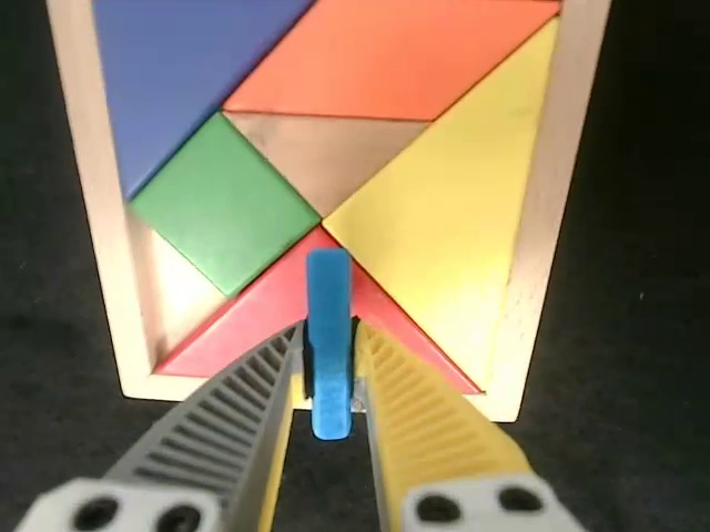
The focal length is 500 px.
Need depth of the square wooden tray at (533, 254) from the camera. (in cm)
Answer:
13cm
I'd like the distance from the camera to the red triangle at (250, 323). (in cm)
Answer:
15cm
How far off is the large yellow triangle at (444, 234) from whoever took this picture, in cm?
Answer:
13cm
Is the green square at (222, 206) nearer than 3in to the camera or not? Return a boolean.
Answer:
false
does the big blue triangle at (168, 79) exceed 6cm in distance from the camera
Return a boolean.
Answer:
true
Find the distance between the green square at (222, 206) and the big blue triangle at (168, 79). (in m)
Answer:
0.03m
